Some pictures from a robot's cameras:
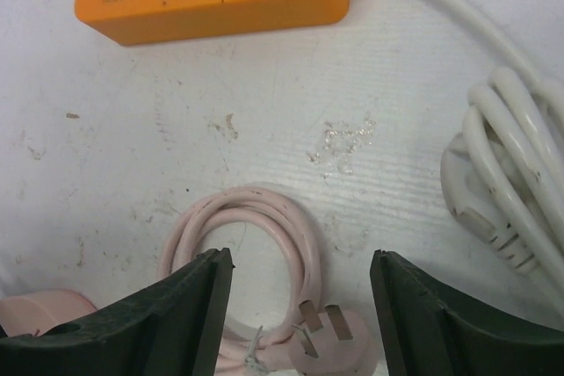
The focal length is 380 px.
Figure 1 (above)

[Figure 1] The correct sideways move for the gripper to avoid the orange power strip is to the right.
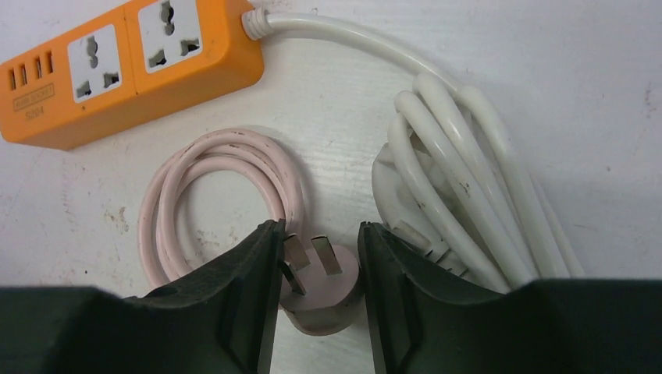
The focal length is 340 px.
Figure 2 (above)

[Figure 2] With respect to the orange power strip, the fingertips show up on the right side of the frame.
